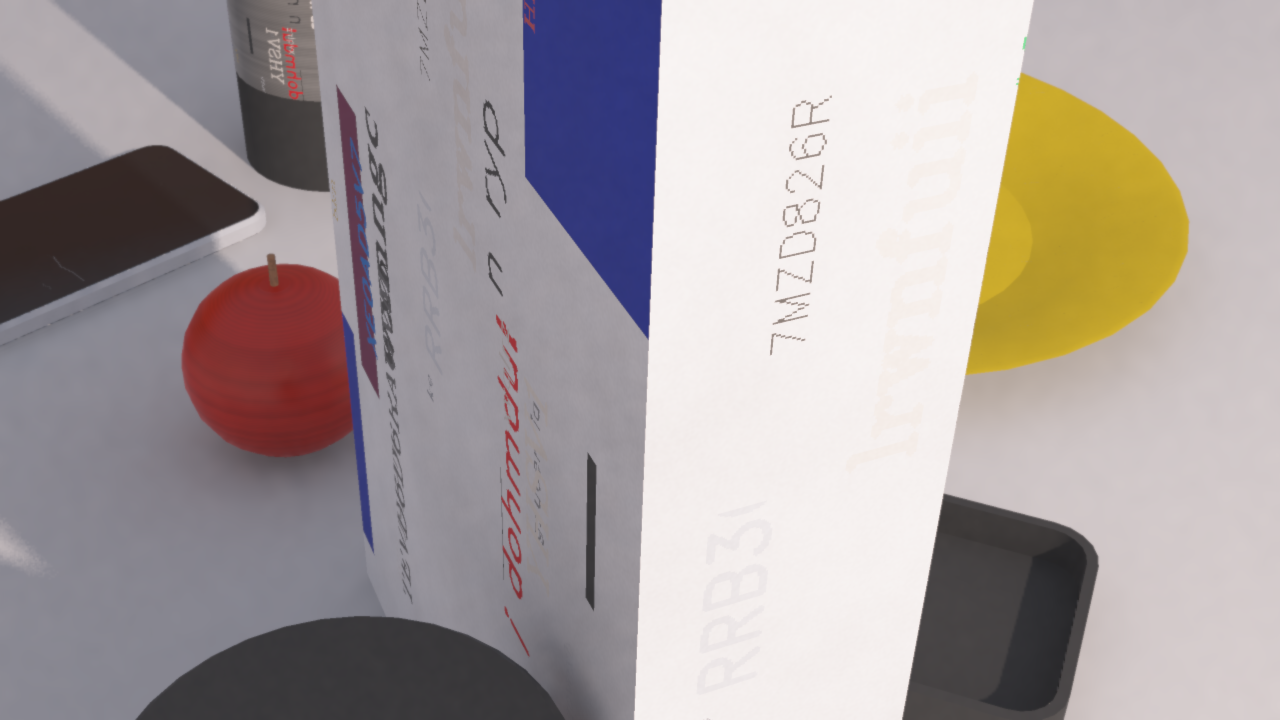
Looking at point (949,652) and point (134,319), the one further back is point (134,319).
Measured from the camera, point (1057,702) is 41.7cm away.
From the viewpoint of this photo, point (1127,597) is 47.0cm away.
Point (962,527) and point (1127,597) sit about 5.1cm from each other.
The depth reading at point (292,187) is 64.4cm.
